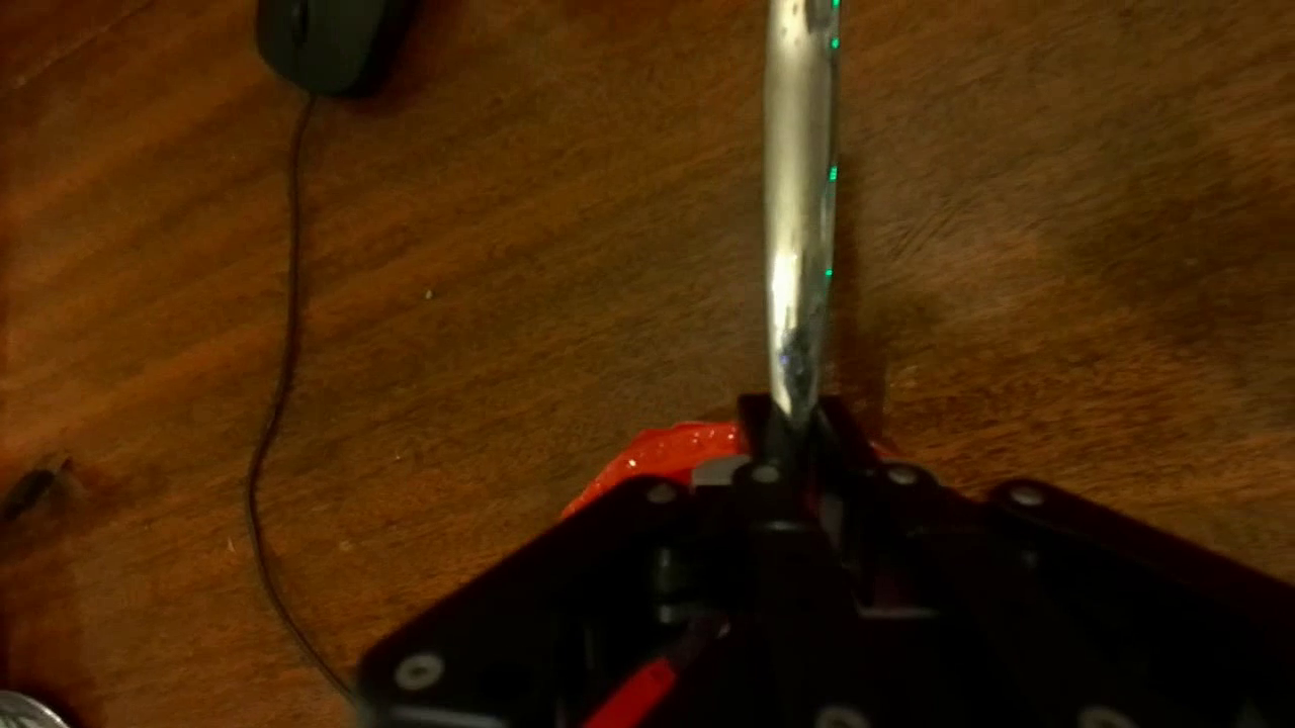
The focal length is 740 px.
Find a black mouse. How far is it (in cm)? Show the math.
Location: (326, 38)
Edge pixels: (258, 48), (396, 48)
Span in pixels = 396 - 258 = 138 px
True span ≈ 5.4 cm
Depth = focal length · true span / span in pixels = 740 · 5.4 / 138 = 29.0 cm
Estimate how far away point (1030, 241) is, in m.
0.23
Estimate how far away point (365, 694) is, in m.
0.08
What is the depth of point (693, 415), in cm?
25.6
